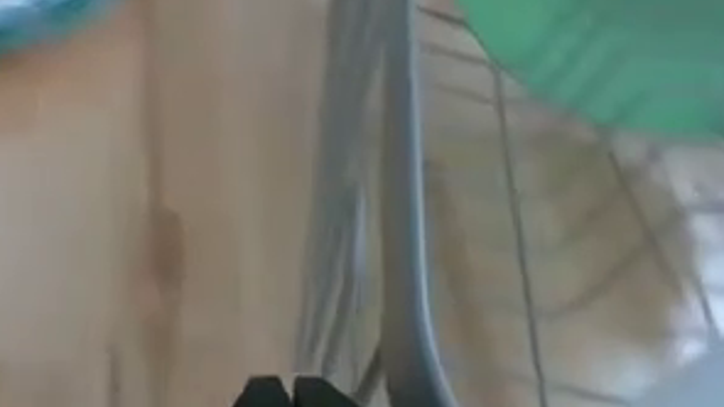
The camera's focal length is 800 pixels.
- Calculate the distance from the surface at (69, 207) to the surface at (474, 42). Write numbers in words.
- Twenty-three centimetres.
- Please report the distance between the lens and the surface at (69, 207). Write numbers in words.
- Twenty-six centimetres.
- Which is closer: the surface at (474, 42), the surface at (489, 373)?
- The surface at (489, 373).
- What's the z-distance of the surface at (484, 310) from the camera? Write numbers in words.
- Thirty centimetres.
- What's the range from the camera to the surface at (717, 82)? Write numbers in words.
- Forty centimetres.
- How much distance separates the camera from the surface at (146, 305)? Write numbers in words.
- Twenty-four centimetres.
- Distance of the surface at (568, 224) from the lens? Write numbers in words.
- Thirty-five centimetres.
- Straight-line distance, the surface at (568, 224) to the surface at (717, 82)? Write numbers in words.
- Eleven centimetres.
